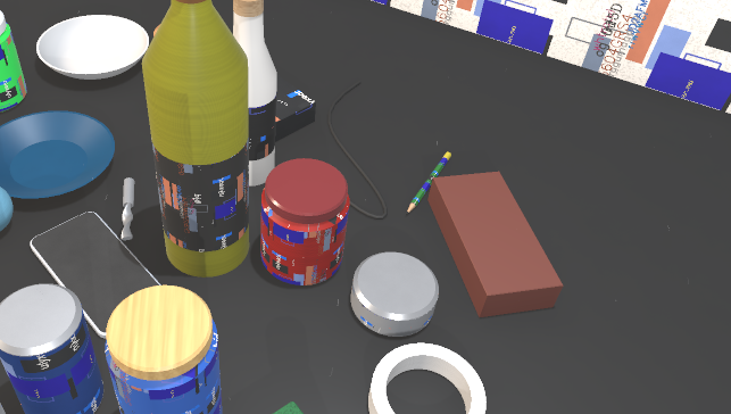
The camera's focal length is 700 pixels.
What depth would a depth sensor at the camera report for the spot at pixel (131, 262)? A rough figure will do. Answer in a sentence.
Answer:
It's about 0.71 meters away.
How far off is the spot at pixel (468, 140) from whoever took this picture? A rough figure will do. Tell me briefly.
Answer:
Somewhere near 0.92 meters.
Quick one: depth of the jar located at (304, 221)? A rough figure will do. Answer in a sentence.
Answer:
It's roughly 0.65 meters from the lens.
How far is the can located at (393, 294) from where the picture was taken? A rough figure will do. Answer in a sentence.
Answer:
The depth is 0.68 meters.
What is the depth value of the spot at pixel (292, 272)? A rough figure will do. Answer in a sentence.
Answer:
It's about 0.70 meters away.
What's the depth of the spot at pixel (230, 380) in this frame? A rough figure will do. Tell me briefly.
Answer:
Maybe 0.64 meters.
